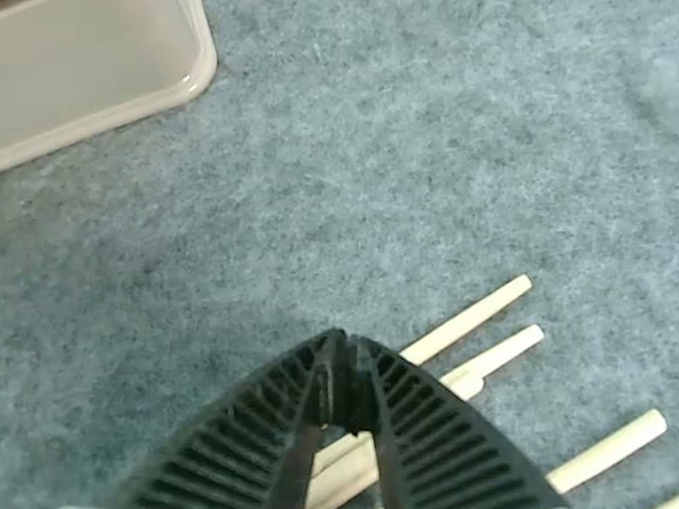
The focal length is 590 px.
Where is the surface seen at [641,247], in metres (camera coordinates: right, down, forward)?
(0.087, -0.002, 0.166)

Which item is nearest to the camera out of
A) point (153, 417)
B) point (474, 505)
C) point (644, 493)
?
point (474, 505)

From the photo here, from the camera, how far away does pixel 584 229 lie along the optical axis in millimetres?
172

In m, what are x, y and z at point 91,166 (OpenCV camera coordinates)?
(-0.087, -0.031, 0.217)

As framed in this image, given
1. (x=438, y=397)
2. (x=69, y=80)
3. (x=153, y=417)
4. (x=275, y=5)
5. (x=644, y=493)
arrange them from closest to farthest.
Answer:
(x=438, y=397) → (x=644, y=493) → (x=153, y=417) → (x=69, y=80) → (x=275, y=5)

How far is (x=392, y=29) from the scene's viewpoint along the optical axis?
8.50 inches

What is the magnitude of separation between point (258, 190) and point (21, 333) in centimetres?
8.5

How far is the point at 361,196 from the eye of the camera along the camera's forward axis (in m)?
0.19

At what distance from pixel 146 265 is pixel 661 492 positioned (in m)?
0.16

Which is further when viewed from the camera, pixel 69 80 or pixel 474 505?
pixel 69 80

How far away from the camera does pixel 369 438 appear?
0.16m

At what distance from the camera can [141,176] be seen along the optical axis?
0.21 metres

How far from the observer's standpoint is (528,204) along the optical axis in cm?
17.8

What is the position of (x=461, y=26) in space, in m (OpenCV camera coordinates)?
(0.044, -0.083, 0.211)

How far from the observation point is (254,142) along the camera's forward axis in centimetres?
20.7

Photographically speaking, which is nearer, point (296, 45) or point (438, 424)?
point (438, 424)

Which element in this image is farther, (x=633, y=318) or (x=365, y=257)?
(x=365, y=257)

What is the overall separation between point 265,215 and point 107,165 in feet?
0.21

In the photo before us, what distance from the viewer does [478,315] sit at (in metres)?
0.17

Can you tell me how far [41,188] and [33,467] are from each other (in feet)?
0.31

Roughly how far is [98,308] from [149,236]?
0.089 feet

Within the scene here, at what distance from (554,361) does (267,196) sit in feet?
0.34

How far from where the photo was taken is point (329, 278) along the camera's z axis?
0.18m
